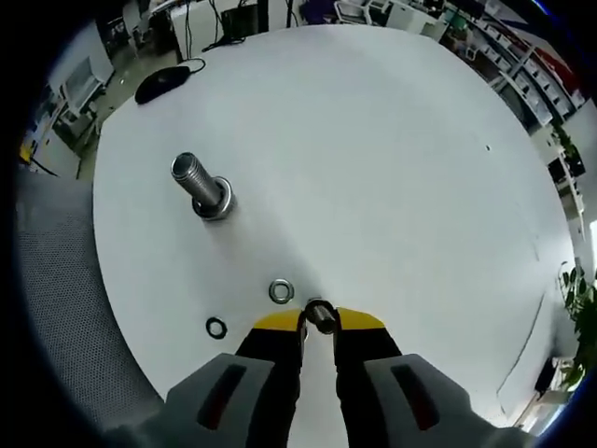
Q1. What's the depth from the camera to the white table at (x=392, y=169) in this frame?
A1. About 18.3 cm

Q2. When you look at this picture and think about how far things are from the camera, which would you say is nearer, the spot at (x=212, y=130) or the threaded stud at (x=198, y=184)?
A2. The threaded stud at (x=198, y=184)

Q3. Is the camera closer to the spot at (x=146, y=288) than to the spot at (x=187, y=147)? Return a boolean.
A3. True

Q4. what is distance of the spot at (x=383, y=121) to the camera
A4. About 20.3 cm

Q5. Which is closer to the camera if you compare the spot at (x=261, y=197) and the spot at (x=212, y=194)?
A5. The spot at (x=212, y=194)

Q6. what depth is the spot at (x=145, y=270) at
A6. About 13.5 cm

